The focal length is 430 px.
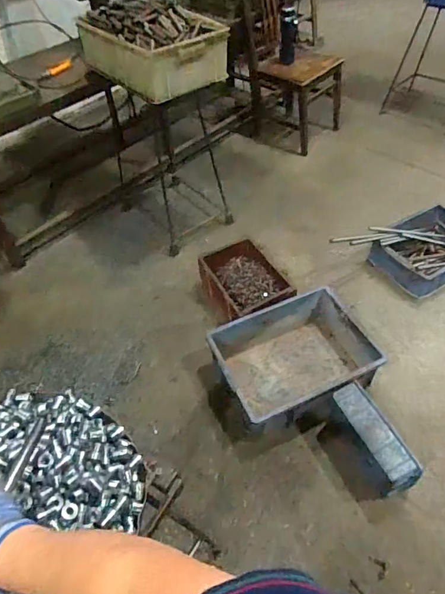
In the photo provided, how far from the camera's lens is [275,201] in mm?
2168

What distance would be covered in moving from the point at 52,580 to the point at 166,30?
153.9 centimetres

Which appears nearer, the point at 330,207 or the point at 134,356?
the point at 134,356

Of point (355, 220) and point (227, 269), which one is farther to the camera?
point (355, 220)

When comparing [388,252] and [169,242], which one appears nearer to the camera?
[388,252]

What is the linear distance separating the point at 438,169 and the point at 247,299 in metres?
1.44

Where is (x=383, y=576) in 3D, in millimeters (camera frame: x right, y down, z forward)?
(423, 735, 1125)

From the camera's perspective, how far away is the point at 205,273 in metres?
1.78

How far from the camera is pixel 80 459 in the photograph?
25.08 inches

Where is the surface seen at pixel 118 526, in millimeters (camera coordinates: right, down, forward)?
(-144, 318, 598)

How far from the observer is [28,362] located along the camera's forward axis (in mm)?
1723

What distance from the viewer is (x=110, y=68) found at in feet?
5.00

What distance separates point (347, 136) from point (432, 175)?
0.69m

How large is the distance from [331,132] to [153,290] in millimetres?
1640

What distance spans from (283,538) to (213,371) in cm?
59.9

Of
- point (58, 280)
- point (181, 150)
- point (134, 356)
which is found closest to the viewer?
point (134, 356)

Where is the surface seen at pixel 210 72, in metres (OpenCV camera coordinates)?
(-0.044, -0.811, 1.529)

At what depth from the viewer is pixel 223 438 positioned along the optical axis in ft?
4.60

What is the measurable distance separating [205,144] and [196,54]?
3.330ft

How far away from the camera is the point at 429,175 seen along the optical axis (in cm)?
213.7

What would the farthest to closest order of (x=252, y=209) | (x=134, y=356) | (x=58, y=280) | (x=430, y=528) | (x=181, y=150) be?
1. (x=181, y=150)
2. (x=252, y=209)
3. (x=58, y=280)
4. (x=134, y=356)
5. (x=430, y=528)

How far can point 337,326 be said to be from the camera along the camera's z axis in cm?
158.3

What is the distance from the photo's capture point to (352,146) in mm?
2539
